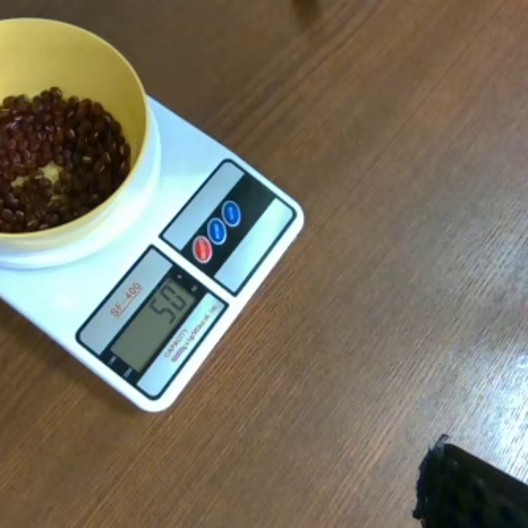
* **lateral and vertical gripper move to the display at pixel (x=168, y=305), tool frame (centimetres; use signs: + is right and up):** [-1.1, -6.4]
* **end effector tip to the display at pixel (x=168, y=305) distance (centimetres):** 19.2
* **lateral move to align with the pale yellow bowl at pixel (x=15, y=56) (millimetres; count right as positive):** -94
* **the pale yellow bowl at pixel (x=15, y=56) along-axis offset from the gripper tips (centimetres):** 23.4
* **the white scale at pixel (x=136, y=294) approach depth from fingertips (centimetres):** 18.1
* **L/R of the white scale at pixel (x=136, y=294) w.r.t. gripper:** left
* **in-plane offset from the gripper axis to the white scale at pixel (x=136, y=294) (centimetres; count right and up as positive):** [-2.8, -5.7]
